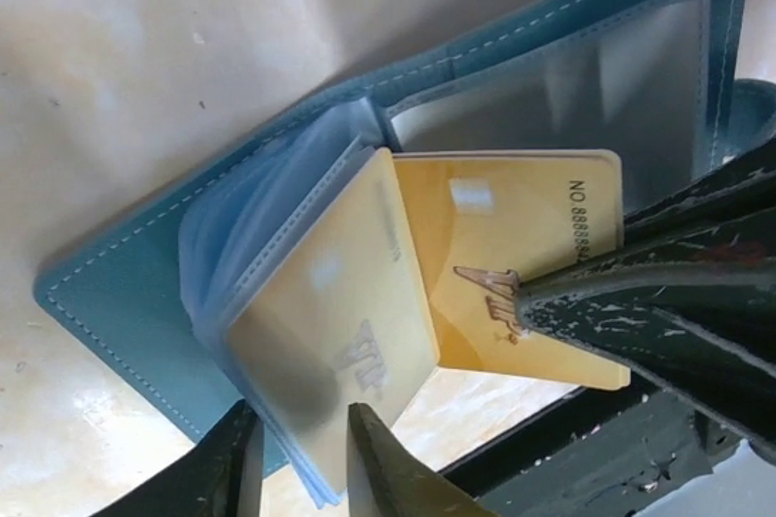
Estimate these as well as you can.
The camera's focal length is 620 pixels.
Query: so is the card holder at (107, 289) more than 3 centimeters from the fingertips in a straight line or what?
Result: yes
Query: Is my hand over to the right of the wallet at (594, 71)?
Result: no
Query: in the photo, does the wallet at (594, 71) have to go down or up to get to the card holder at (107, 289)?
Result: down
